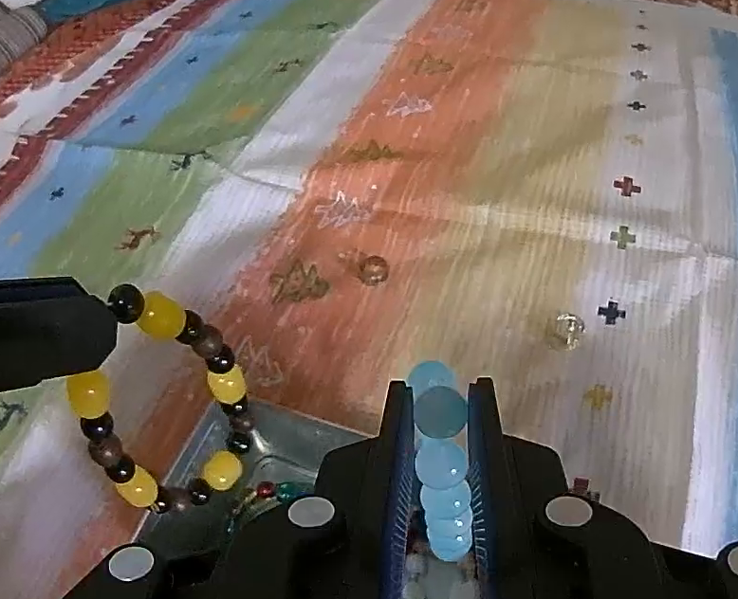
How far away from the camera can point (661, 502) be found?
0.24 metres

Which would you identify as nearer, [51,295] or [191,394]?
[51,295]

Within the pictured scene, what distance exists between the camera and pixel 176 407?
0.31 metres

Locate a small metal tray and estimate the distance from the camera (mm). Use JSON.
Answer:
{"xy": [288, 432], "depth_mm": 253}

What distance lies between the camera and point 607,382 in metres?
0.29

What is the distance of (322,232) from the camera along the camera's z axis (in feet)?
1.29

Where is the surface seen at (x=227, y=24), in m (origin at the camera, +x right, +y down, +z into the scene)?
(-0.181, -0.328, 0.638)

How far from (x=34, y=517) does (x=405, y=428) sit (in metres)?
0.27

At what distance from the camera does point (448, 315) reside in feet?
1.10

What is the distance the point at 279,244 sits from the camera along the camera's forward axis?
389mm

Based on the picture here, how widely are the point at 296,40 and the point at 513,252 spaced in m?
0.37

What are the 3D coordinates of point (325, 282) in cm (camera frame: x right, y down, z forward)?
(-2.7, -1.0, 36.5)

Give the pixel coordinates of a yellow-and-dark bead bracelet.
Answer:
(167, 399)

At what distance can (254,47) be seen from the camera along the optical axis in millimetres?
579

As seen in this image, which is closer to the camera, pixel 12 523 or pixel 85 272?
pixel 12 523

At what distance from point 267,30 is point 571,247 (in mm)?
445

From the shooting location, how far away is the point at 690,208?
13.87 inches

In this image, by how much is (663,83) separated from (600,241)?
227 mm

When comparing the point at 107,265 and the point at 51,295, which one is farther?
the point at 107,265
